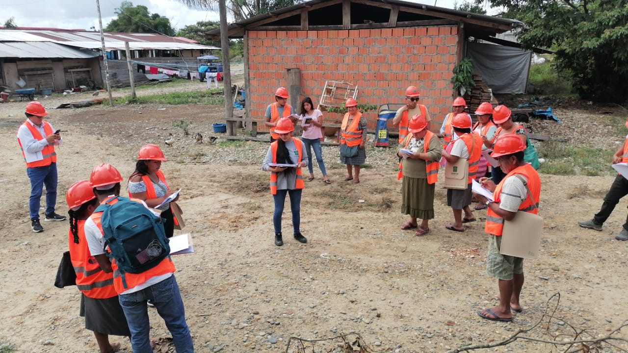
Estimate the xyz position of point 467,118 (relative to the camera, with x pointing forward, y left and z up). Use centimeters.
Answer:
(563, -194, 73)

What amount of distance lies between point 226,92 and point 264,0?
1586cm

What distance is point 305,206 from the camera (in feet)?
24.5

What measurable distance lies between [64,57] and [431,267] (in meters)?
27.8

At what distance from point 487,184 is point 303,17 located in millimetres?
9312

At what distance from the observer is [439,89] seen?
11359 millimetres

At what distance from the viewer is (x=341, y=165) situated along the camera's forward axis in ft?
32.5

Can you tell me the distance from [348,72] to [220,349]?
30.9ft

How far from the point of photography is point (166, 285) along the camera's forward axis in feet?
10.1

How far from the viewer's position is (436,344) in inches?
146

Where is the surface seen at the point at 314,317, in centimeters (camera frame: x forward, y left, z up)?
(418, 0, -132)

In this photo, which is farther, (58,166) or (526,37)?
(526,37)

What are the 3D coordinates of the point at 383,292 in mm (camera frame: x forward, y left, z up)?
(4609, -720, -1195)

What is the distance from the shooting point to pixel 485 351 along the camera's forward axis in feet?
11.8

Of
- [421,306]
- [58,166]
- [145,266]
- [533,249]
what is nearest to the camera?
[145,266]

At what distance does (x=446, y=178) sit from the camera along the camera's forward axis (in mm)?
5980

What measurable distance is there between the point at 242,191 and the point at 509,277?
5387mm

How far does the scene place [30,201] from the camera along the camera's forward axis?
6566 millimetres

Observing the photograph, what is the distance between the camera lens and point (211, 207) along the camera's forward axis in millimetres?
7480

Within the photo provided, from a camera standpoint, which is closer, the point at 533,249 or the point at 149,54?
the point at 533,249

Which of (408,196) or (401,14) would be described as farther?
(401,14)

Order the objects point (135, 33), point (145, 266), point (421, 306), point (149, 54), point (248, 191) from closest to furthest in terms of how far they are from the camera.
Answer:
point (145, 266), point (421, 306), point (248, 191), point (149, 54), point (135, 33)

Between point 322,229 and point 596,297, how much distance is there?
336 cm
